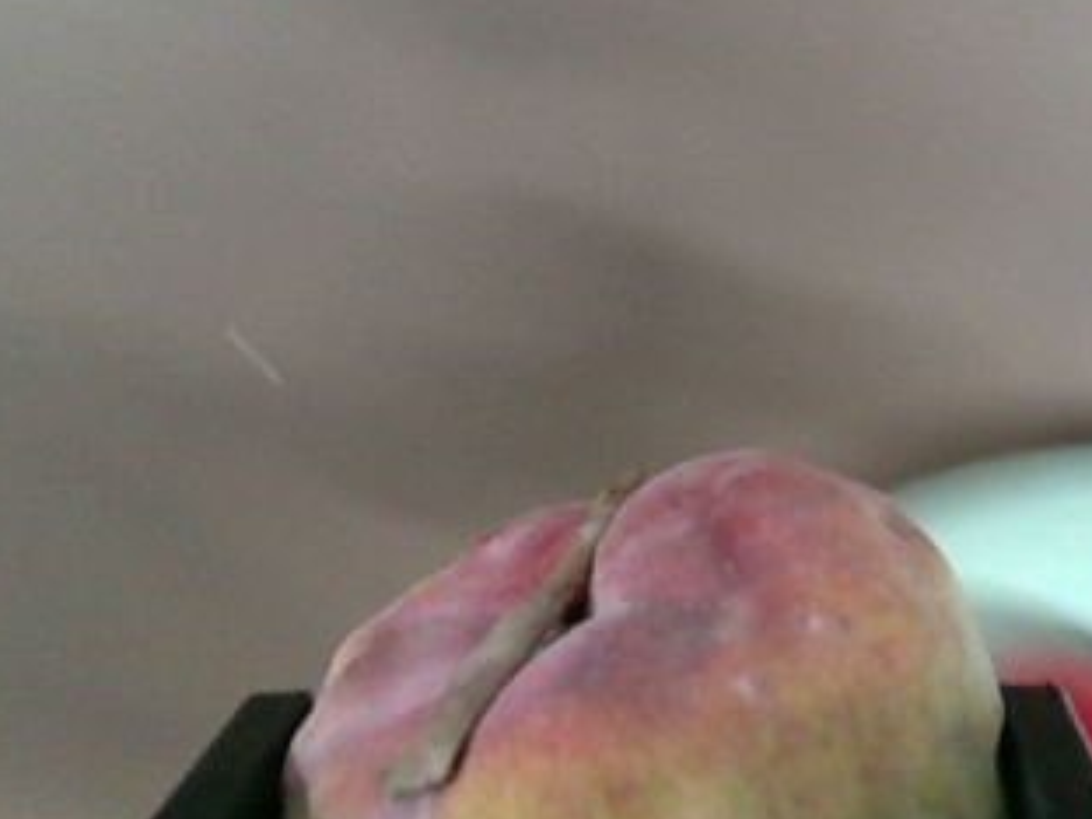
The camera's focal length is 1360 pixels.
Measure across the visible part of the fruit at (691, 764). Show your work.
Real size ≈ 7.2 cm
Edge pixels: (288, 764), (992, 764)
Size in pixels = 992 − 288 = 704 px
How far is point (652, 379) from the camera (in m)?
0.295
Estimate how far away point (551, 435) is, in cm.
30.3
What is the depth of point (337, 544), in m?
0.320
